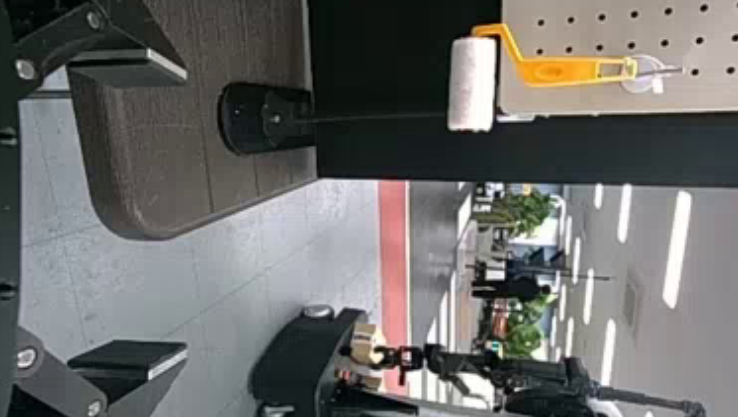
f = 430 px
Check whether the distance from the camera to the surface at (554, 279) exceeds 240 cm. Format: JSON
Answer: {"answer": true}
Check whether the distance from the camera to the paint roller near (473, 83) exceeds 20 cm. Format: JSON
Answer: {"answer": true}
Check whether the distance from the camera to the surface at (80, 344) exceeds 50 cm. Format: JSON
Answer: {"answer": true}
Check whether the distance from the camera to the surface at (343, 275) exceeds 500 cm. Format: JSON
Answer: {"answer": false}
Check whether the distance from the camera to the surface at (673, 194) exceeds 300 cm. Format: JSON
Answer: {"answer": true}
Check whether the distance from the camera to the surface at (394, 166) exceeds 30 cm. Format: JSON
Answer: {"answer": true}
